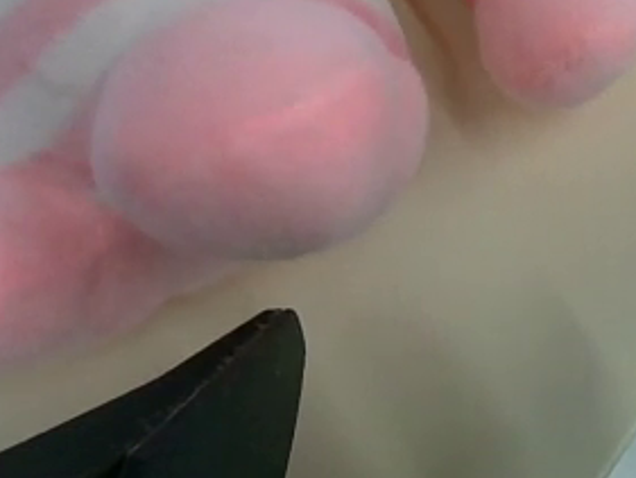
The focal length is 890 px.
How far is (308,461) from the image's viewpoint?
177 mm

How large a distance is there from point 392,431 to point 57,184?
80 mm

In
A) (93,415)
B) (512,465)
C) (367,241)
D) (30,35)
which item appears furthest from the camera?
(367,241)

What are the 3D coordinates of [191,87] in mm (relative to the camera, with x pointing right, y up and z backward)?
(-16, 20, -123)

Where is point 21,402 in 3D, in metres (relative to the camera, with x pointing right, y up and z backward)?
(-0.055, -0.031, -0.181)

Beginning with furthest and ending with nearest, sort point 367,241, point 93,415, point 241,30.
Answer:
point 367,241
point 241,30
point 93,415

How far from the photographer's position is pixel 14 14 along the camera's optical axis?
0.149 meters

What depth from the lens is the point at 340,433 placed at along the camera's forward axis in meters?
0.180

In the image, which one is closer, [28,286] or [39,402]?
[28,286]

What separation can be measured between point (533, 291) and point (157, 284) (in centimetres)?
8.3

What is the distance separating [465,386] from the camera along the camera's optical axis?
0.185 metres

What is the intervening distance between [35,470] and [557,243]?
0.459 feet

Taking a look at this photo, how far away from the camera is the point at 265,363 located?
0.429 feet

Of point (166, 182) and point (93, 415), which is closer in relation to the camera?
point (93, 415)

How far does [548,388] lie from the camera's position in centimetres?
18.5

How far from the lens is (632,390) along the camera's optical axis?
185 millimetres

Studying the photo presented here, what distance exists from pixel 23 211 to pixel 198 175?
36mm

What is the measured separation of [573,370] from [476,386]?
2.2 cm

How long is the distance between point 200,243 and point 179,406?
0.114ft

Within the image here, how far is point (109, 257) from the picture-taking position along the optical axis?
0.495ft

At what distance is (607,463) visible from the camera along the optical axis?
0.585 ft

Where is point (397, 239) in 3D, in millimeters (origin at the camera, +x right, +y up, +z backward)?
(18, 0, -199)

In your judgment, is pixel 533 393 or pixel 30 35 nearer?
pixel 30 35
